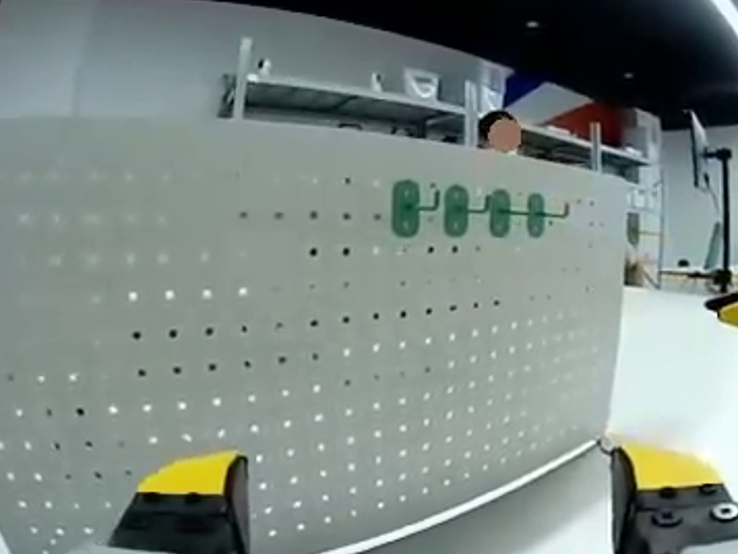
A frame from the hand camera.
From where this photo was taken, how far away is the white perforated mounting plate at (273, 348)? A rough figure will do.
1 ft
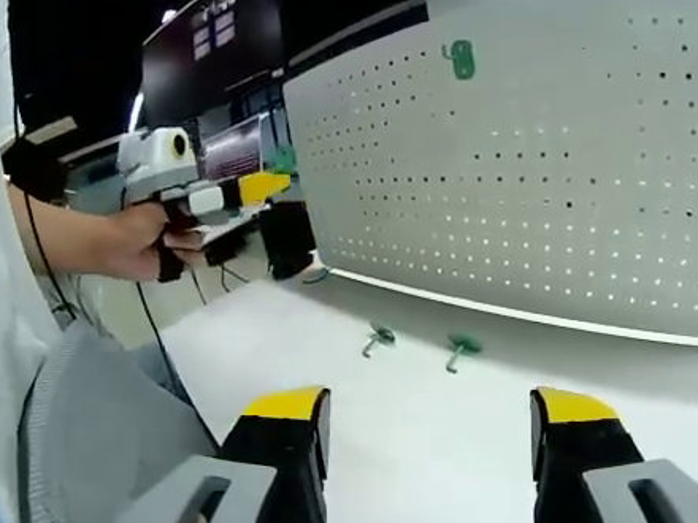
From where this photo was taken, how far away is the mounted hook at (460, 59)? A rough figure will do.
1 ft
